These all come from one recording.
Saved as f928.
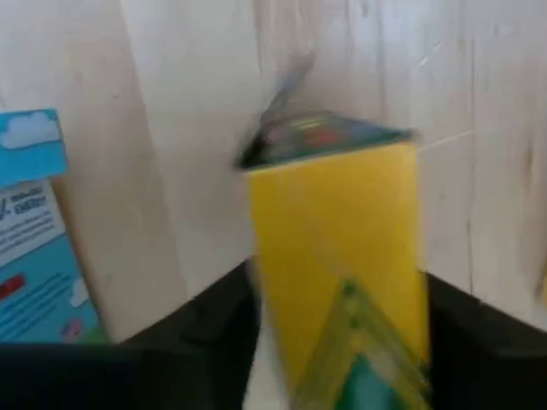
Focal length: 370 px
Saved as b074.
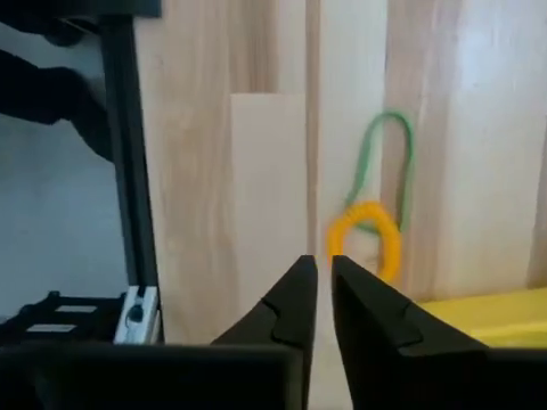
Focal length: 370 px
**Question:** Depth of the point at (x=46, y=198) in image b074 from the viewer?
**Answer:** around 889 millimeters

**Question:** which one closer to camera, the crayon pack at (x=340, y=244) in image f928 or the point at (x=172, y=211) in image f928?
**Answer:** the crayon pack at (x=340, y=244) in image f928

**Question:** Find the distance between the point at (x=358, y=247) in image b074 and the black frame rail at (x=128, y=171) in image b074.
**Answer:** around 150 millimeters

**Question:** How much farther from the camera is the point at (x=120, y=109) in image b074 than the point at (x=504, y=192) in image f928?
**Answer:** 92 millimeters

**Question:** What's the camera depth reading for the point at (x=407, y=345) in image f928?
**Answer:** around 69 millimeters

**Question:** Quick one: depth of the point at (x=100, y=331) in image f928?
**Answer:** around 139 millimeters

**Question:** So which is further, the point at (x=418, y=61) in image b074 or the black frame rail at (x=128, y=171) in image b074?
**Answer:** the black frame rail at (x=128, y=171) in image b074

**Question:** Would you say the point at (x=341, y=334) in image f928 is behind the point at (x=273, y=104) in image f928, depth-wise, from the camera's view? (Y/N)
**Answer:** N

